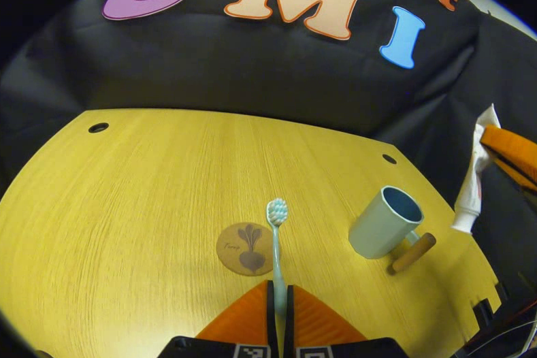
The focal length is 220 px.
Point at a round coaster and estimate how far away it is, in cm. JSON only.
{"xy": [245, 249], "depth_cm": 25.9}
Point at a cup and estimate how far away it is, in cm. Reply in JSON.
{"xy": [386, 221], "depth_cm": 25.7}
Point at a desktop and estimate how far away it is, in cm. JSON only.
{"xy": [121, 221], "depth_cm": 22.6}
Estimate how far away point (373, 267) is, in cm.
29.5
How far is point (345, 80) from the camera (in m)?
0.554
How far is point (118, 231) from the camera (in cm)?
21.4
